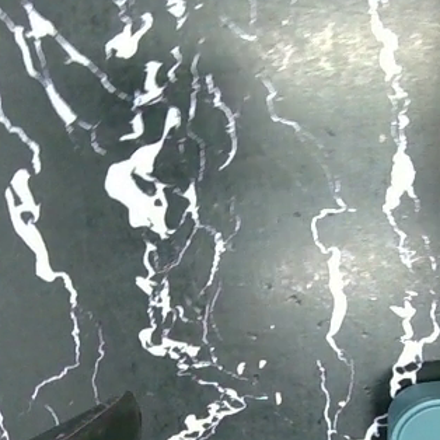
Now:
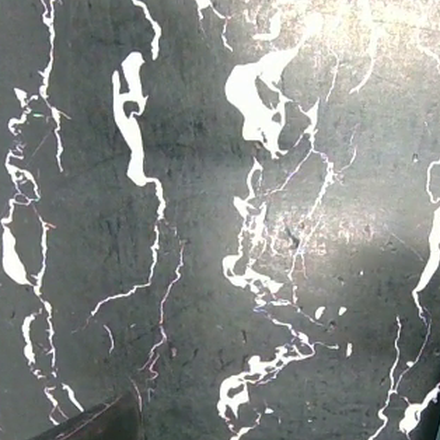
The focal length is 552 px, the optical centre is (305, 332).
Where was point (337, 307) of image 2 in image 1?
[256, 361]
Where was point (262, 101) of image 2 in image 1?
[142, 191]
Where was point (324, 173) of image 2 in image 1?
[213, 243]
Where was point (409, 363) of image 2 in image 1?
[341, 403]
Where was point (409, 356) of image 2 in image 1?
[340, 396]
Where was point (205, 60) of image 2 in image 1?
[82, 166]
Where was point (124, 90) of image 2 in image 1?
[17, 203]
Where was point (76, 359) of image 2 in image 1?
[27, 439]
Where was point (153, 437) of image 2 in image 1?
out of view
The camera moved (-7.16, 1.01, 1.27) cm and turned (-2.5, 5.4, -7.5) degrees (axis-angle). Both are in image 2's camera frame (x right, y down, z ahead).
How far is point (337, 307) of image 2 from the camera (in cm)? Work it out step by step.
In image 1: (256, 361)
Lens distortion: small
Corrected for the turn = (256, 361) rotated by (2.5, -5.4, 7.5) degrees = (201, 327)
Disparity in x = 201 − 337 = -136 px
Pixels from centre = 201 − 305 = -104 px
Depth = (focal length × move right − pixels from centre × move ahead) ÷ disparity = (552 × (-7.16) − (-104) × 1.27) ÷ (-136) = (-3952.32 − (-132.08)) ÷ (-136) = -3820.24 ÷ (-136) = 28.1 cm
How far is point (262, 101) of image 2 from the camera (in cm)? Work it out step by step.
In image 1: (142, 191)
Lens distortion: small
Corrected for the turn = (142, 191) rotated by (2.5, -5.4, 7.5) degrees = (104, 136)
Disparity in x = 104 − 262 = -158 px
Pixels from centre = 104 − 305 = -201 px
Depth = (focal length × move right − pixels from centre × move ahead) ÷ disparity = (552 × (-7.16) − (-201) × 1.27) ÷ (-158) = (-3952.32 − (-255.27)) ÷ (-158) = -3697.05 ÷ (-158) = 23.4 cm
